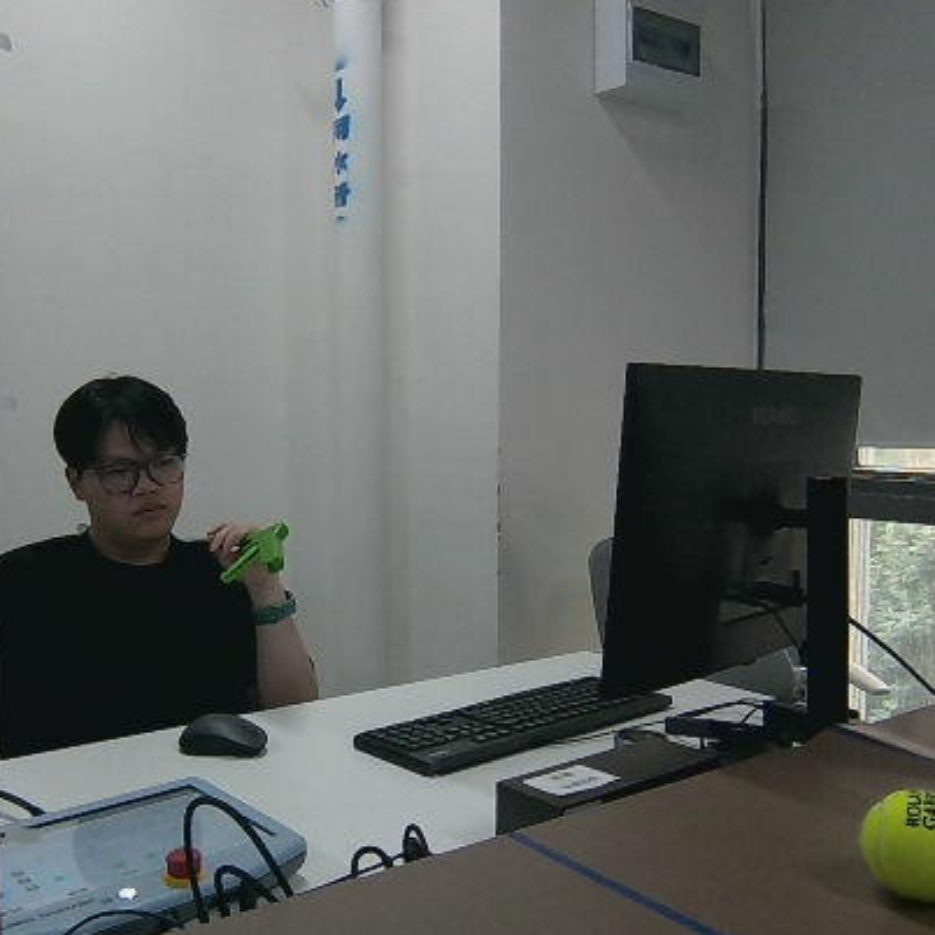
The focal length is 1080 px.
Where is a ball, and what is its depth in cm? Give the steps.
Position in the image: (919, 838)
Edges: (923, 789), (923, 901)
Apparent size = 901 - 789 = 112 px
True size: about 6.7 cm
Depth = focal length * true size / apparent size = 1080 * 6.7 / 112 = 64.6 cm
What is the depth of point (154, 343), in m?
2.691
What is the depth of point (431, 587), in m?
2.654
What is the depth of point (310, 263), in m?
2.904
